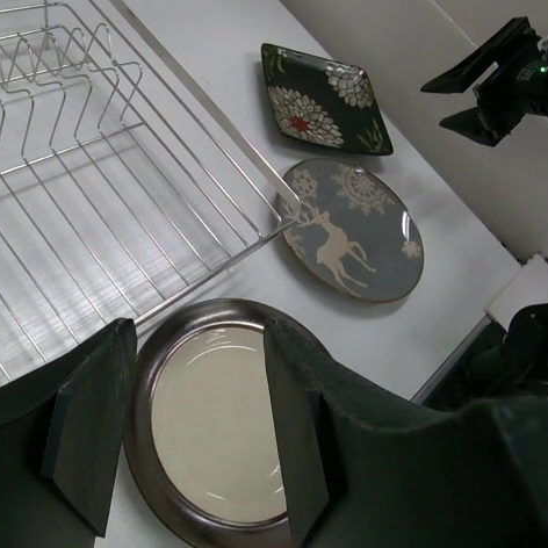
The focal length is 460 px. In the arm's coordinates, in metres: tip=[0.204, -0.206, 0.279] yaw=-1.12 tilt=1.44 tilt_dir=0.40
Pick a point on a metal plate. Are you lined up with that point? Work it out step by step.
Metal plate: pixel (201, 530)
Spot straight below the gripper: (101, 457)
Offset right in the image ≈ 0.081 m
Offset up in the image ≈ -0.053 m
Image right, in the arm's axes = (cos(yaw), sin(yaw)) = (cos(-1.12), sin(-1.12)) = (0.436, -0.900)
Image up, in the arm's axes = (-sin(yaw), cos(yaw)) = (0.900, 0.436)
Move = offset right · image right + offset up · image up = 0.081 · (0.436, -0.900) + (-0.053) · (0.900, 0.436) = (-0.012, -0.096) m
Target = tip + move = (0.204, -0.206) + (-0.012, -0.096) = (0.192, -0.302) m
Length of the move = √((-0.012)² + (-0.096)²) = 0.097 m
Lined up (within 0.02 m)? 0.097 ≥ 0.02, so no
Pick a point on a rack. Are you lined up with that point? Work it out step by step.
Rack: pixel (48, 177)
Spot straight below the gripper: (101, 457)
Offset right in the image ≈ -0.088 m
Offset up in the image ≈ 0.268 m
Image right, in the arm's axes = (cos(yaw), sin(yaw)) = (cos(-1.12), sin(-1.12)) = (0.436, -0.900)
Image up, in the arm's axes = (-sin(yaw), cos(yaw)) = (0.900, 0.436)
Move = offset right · image right + offset up · image up = -0.088 · (0.436, -0.900) + 0.268 · (0.900, 0.436) = (0.203, 0.196) m
Target = tip + move = (0.204, -0.206) + (0.203, 0.196) = (0.407, -0.010) m
Length of the move = √(0.203² + 0.196²) = 0.282 m
Lined up (within 0.02 m)? 0.282 ≥ 0.02, so no
